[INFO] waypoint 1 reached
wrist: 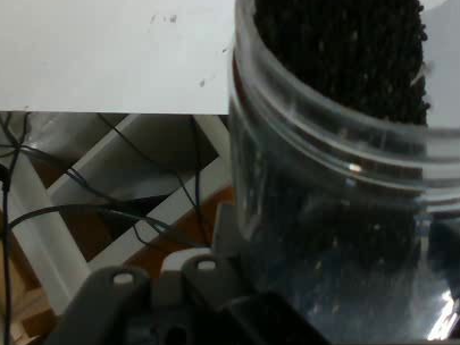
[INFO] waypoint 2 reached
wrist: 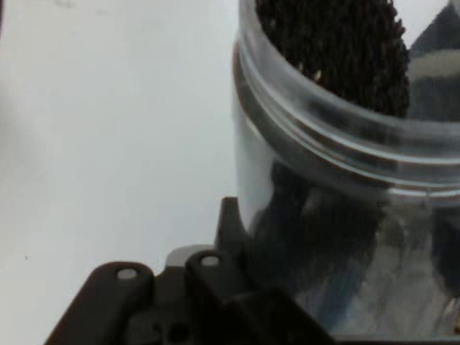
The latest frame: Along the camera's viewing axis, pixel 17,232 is 0.34 metres out.
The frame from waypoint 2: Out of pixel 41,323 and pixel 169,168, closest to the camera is pixel 41,323.
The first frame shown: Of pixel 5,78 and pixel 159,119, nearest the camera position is pixel 5,78.
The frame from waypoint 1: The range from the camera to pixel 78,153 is 1.70 metres.
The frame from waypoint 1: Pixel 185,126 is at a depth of 1.39 metres.
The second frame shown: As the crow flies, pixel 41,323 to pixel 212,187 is 0.14 metres.
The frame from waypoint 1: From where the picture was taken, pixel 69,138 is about 1.70 metres away.
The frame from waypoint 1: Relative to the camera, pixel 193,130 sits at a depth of 1.39 metres.
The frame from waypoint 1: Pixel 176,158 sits 1.52 metres from the camera.
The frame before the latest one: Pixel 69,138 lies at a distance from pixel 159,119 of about 0.46 metres.
